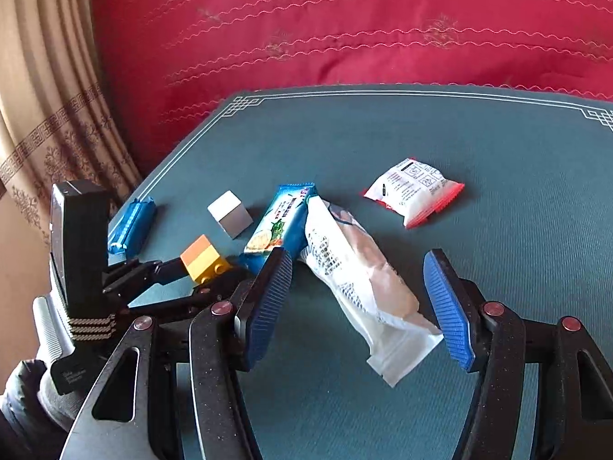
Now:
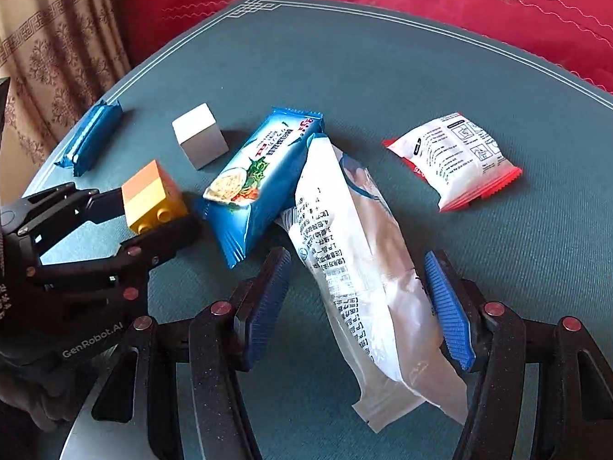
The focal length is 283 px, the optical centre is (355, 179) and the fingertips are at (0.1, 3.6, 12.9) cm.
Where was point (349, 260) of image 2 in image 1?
[343, 262]
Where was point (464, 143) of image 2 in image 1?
[413, 178]
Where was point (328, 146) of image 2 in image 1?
[319, 201]
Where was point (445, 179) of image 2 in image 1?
[404, 206]
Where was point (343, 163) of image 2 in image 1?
[330, 208]
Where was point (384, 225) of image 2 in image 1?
[362, 239]
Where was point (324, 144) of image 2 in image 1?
[317, 200]
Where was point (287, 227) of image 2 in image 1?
[305, 259]
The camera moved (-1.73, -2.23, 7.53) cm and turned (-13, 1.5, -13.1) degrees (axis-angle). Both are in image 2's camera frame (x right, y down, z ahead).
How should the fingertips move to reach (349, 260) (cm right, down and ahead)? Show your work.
Match in image 1: (343, 262)
Lens distortion: small
Corrected for the turn = (343, 262) rotated by (13, -1.5, 13.1) degrees = (325, 191)
Shift in y = 191 - 260 = -69 px
Pixels from centre = 191 - 179 = 12 px
Depth = (focal length × move down - pixels from centre × move ahead) / shift = (283 × (-2.23) - 12 × 7.53) / (-69) = (-631.09 - 90.36) / (-69) = -721.45 / (-69) = 10.5 cm
Right of the camera = (x - centre x) × depth / focal length = (349 - 355) × 10.5 / 283 = -0.2 cm
Down from the camera = (y - centre y) × depth / focal length = (260 - 179) × 10.5 / 283 = 3.0 cm
From the fingertips = (right, down, depth) - fingertips = (-0.2, 3.0, 10.5) - (0.1, 3.6, 12.9) = (-0.3, -0.6, -2.4) cm
If I closed now, would that point be between the fingertips? maybe
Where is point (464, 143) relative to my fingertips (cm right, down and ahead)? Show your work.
Match in image 1: (413, 178)
Lens distortion: too large to triangulate
Depth ≈ 16.4 cm
Right of the camera ≈ 6.7 cm
Down from the camera ≈ -2.3 cm
From the fingertips = (right, down, depth) - fingertips = (6.7, -2.3, 16.4) - (0.1, 3.6, 12.9) = (6.6, -5.9, 3.5) cm
If I closed now, would that point be between the fingertips? no
